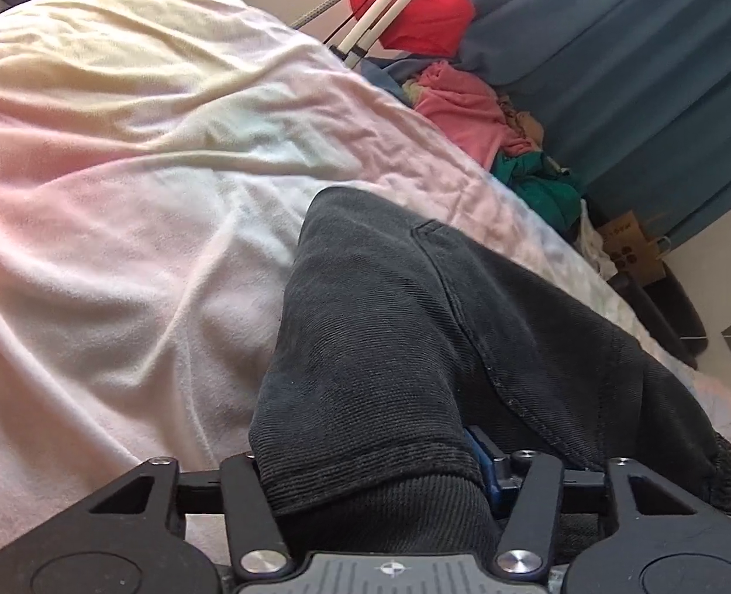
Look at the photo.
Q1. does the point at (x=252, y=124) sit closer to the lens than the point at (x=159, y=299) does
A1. no

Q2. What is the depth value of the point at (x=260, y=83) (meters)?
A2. Looks like 0.382 meters.

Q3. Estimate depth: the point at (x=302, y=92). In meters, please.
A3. About 0.418 meters from the camera.

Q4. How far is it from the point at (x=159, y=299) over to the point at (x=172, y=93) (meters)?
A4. Approximately 0.194 meters.

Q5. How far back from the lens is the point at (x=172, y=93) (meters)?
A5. It's 0.299 meters away.

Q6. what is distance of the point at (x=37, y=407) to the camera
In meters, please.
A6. It's 0.133 meters away.

